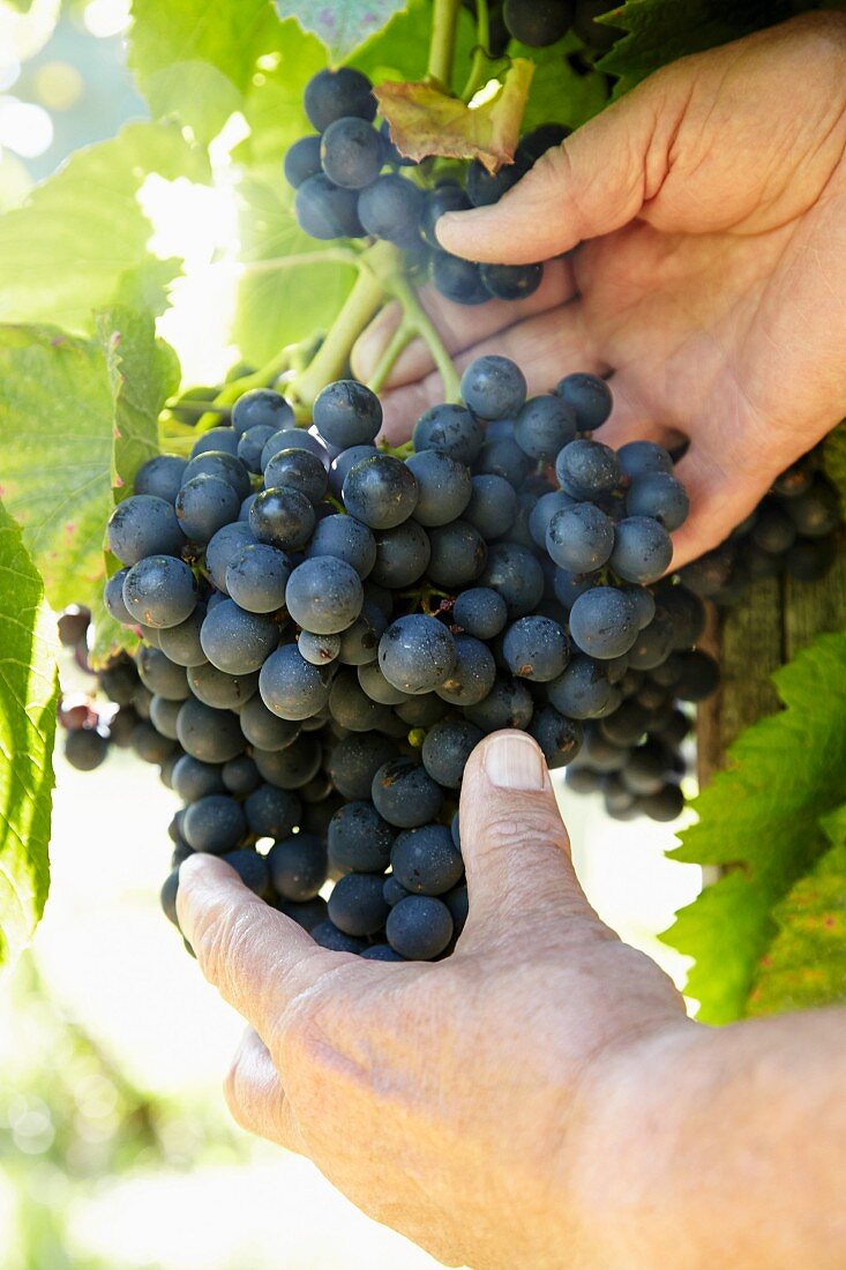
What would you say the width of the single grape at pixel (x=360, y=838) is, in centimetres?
1.4 cm
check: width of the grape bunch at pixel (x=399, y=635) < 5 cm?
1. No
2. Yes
1
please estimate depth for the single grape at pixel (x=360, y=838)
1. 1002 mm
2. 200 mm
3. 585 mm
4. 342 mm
4
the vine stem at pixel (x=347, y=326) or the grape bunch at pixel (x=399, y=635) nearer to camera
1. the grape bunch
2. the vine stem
1
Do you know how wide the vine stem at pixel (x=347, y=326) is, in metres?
0.007 m
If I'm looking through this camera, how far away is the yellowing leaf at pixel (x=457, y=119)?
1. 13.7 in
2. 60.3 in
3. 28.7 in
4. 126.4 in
1
